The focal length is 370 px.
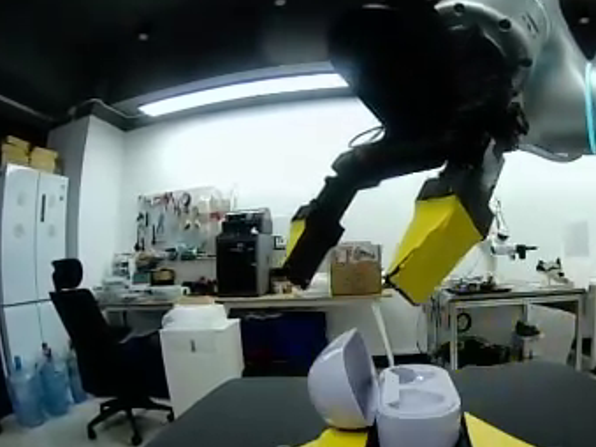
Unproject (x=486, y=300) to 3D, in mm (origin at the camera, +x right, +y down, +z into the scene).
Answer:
(1099, 446, 1952)

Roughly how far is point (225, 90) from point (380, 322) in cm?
233.1

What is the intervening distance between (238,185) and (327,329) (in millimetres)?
1540

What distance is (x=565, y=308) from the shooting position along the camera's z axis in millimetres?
2194

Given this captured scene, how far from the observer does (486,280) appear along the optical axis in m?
2.260

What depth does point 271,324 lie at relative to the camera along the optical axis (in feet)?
9.237

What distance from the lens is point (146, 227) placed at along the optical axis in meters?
3.663

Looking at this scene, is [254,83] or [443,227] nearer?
[443,227]

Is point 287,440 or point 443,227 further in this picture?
point 287,440

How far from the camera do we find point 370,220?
3.129 m

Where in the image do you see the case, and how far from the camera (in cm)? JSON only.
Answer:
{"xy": [410, 425], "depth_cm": 9.3}

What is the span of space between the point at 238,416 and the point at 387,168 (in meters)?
0.459

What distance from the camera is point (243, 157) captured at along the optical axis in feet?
11.464

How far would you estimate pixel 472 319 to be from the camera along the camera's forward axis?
2785 millimetres

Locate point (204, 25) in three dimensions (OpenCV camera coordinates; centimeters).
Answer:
(-103.5, -186.5, 314.8)

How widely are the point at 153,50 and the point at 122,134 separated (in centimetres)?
101.3

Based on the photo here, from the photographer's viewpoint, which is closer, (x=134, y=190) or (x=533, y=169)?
(x=533, y=169)

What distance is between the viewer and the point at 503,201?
2.873m
